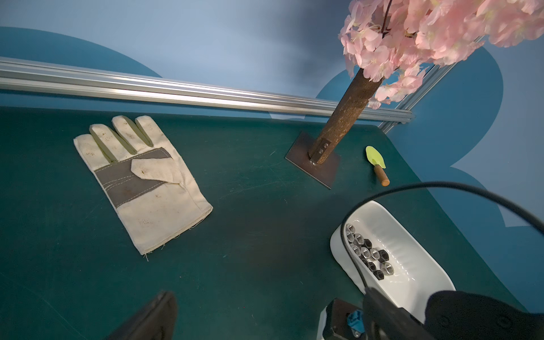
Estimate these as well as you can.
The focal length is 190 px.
I'm trying to tell which is farther from the camera, the beige work glove located at (140, 183) or the box located at (411, 282). Reply in plain English.
=> The box is the farther one.
How far is the point at (239, 207) from where the picture was taken? Reply in plain English.
=> About 36.6 centimetres from the camera.
In this image, which is closer: the point at (185, 216) or the point at (455, 286)? Reply in plain English.
=> The point at (185, 216), I think.
Compute the depth of the point at (299, 51) in camera coordinates. Reply in plain English.
=> 42.4 centimetres.
Which one is closer up, the point at (223, 165) or the point at (164, 180)? Reply in plain English.
=> The point at (164, 180), it seems.
From this vantage point, how far off is the point at (332, 158)? Reply in plain English.
=> It's 53.5 centimetres away.
